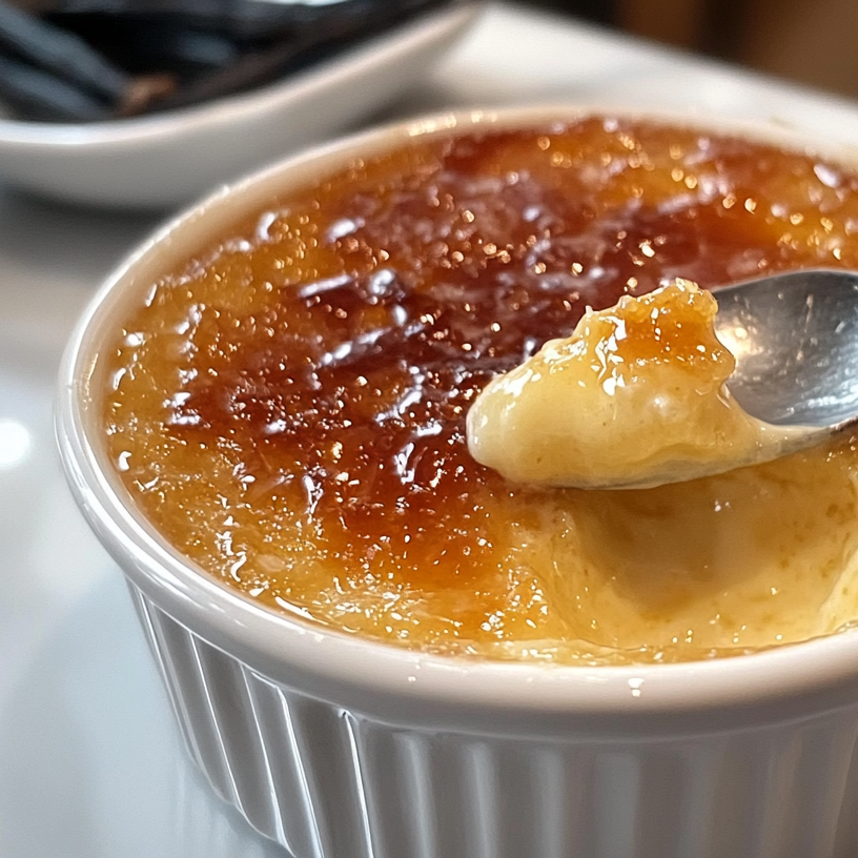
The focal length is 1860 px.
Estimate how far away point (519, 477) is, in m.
0.159
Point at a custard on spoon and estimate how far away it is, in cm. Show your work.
Position in the image: (626, 402)
Endpoints: (469, 426), (803, 429)
Size in the image = √((803 − 469)² + (429 − 426)²) = 334 px
Real size ≈ 2.8 cm
Depth = focal length × real size / size in the image = 1860 × 2.8 / 334 = 15.6 cm
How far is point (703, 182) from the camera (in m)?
0.199
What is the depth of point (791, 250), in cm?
18.9
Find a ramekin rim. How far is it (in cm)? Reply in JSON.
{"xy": [569, 679], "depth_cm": 13.6}
